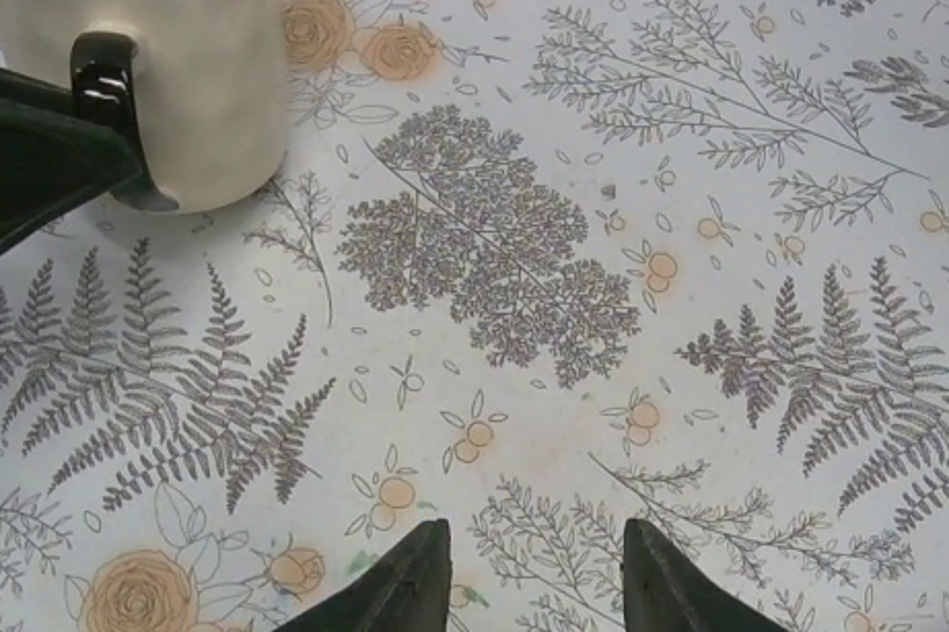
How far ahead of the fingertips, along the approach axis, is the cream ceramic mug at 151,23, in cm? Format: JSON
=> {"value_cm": 14.8}
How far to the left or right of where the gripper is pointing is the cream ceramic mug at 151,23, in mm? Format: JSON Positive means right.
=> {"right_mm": -108}
